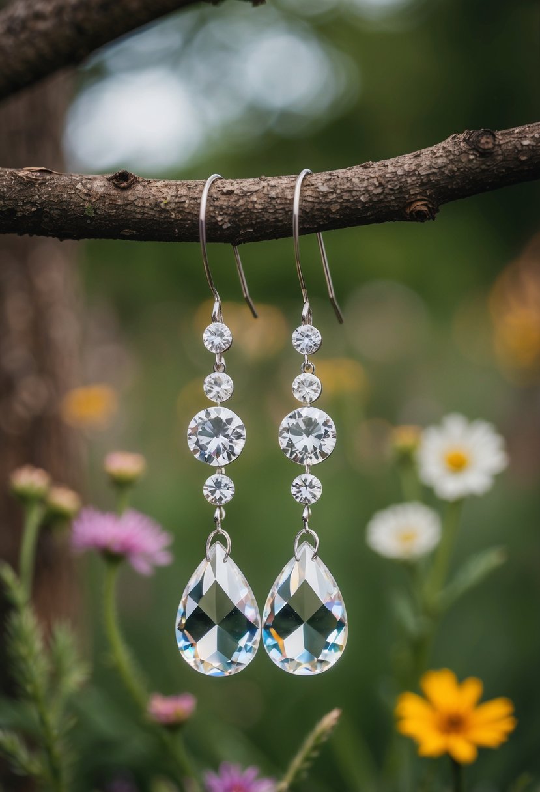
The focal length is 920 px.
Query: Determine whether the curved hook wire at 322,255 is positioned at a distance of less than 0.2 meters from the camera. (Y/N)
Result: Y
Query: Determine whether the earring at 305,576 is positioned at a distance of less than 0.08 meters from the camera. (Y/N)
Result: N
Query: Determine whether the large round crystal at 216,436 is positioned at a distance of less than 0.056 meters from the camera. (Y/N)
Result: N
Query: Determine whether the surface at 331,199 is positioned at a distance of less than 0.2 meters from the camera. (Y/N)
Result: Y
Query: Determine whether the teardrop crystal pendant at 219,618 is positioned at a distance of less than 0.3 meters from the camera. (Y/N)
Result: Y
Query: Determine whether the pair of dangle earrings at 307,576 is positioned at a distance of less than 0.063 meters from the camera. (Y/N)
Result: N
